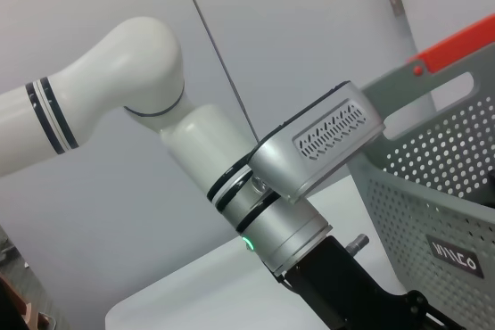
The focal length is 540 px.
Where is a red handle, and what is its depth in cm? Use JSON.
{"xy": [474, 37], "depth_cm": 53.2}
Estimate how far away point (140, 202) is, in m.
0.807
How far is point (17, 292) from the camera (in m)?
2.749
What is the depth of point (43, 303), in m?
2.769
